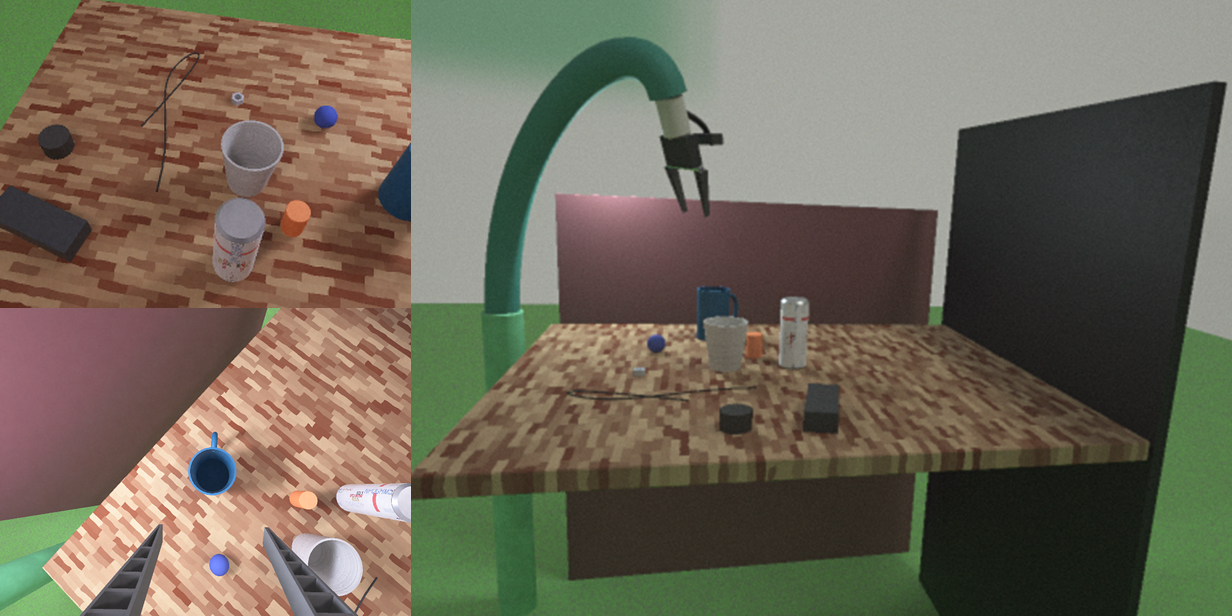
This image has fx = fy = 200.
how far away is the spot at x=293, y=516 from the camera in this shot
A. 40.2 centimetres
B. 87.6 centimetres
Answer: A
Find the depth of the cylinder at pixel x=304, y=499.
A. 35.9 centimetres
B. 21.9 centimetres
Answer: A
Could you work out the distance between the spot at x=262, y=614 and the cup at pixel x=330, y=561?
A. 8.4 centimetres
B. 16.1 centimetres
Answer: B
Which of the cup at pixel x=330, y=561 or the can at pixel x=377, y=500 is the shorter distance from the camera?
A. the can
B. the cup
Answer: A
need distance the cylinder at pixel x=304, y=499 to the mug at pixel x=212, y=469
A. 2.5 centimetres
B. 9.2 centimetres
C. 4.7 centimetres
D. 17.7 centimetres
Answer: D
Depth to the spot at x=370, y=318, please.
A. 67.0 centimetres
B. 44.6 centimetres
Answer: B
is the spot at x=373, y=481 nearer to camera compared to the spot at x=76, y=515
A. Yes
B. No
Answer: A
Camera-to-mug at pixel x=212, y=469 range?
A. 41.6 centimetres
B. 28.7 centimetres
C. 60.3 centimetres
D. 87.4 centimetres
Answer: A
